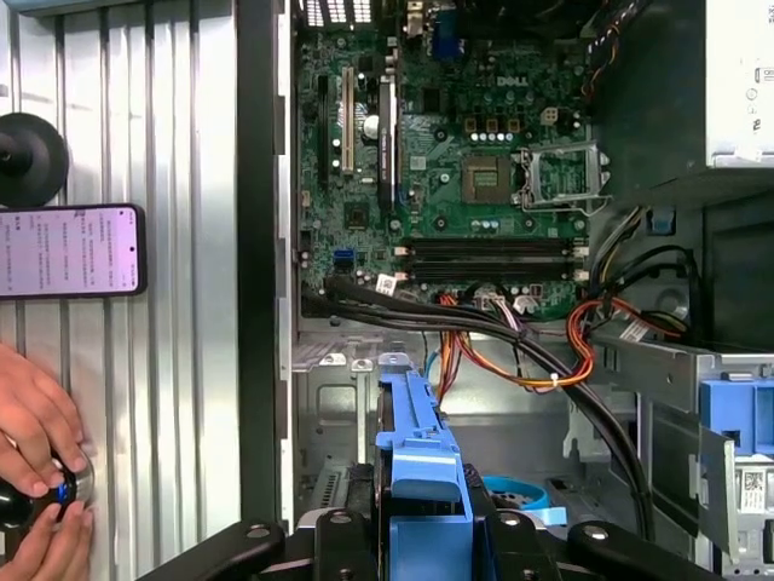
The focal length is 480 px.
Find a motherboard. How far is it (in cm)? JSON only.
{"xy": [450, 168], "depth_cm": 40.4}
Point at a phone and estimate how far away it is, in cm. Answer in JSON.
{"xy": [61, 251], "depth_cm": 40.8}
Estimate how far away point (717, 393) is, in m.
0.253
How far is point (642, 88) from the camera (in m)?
0.330
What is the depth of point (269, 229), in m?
0.249
